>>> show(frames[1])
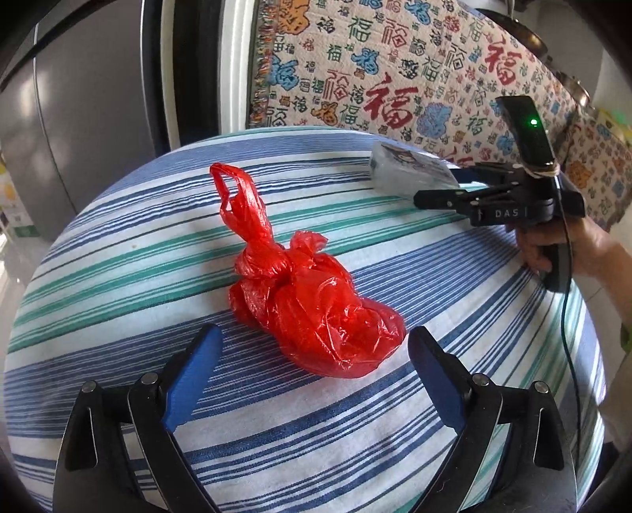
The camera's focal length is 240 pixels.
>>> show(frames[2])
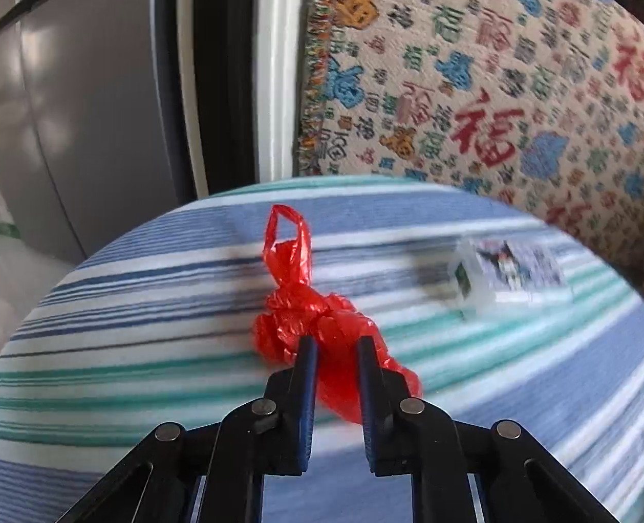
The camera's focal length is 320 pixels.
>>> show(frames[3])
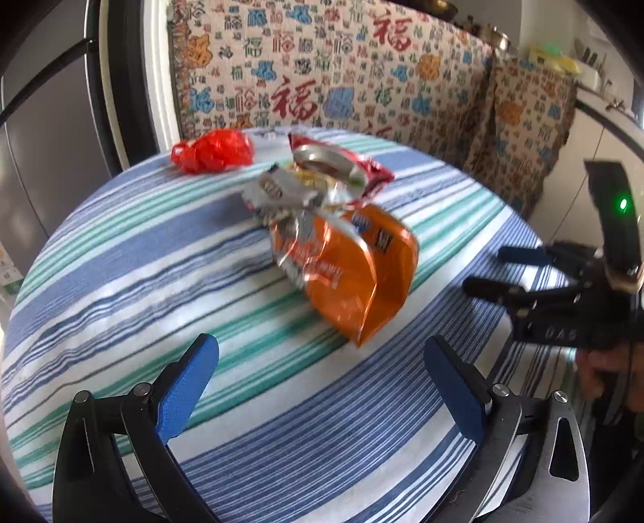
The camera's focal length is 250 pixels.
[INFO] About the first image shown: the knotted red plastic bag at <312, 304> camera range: 9.3 centimeters
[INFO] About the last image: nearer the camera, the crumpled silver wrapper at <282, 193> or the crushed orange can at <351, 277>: the crushed orange can
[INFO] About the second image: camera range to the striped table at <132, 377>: 14.1 centimeters
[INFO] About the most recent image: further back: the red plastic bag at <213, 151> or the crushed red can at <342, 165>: the red plastic bag
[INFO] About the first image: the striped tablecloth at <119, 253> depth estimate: 13.1 centimeters
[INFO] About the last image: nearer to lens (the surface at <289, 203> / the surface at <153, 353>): the surface at <153, 353>
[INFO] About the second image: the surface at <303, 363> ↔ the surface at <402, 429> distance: 4.0 centimeters
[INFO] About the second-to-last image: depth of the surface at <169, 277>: 19.3 centimeters
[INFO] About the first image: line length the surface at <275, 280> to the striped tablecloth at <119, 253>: 12.4 centimeters
